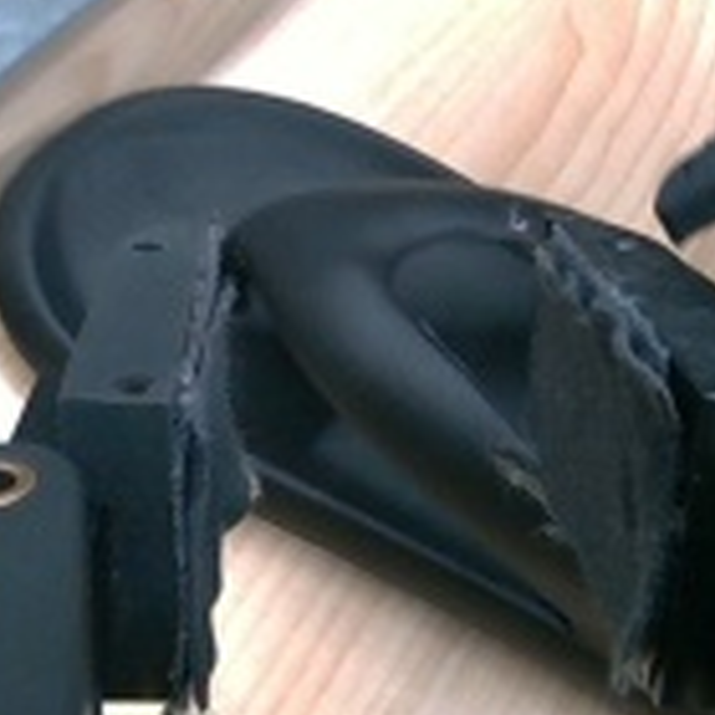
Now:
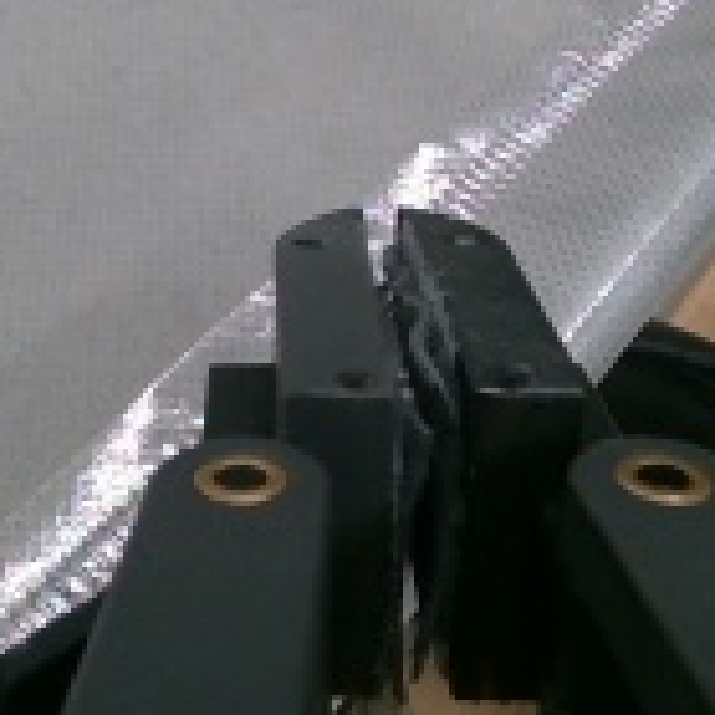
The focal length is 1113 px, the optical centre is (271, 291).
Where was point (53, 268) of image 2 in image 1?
out of view
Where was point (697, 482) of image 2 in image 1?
on the gripper
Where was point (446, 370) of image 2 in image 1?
on the gripper
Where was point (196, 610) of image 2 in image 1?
on the gripper
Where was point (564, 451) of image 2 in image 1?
on the gripper
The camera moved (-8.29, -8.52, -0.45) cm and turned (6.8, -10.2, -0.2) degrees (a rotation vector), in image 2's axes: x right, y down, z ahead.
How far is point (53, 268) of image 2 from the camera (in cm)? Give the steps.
Same point in image 1: out of view, so can't triangulate
Depth by eye ≈ 12.3 cm
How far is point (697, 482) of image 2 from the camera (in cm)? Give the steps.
Same point in image 1: it moves with the camera, so can't triangulate
Depth by eye ≈ 7.2 cm
